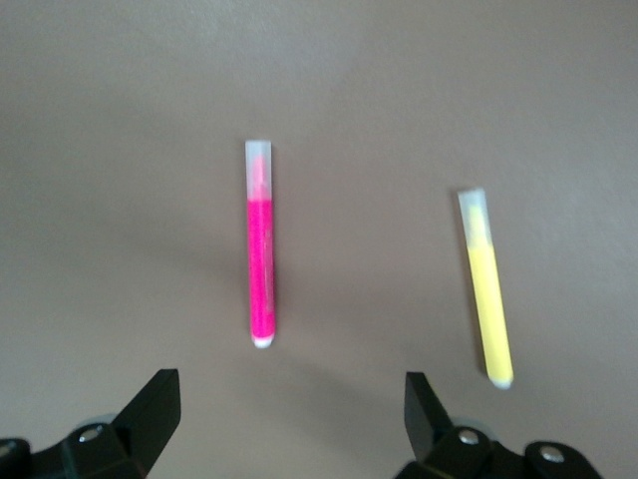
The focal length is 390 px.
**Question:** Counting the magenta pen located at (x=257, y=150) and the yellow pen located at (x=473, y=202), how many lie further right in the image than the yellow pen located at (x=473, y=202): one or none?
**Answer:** none

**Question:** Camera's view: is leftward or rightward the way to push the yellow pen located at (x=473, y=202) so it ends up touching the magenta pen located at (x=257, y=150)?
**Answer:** leftward

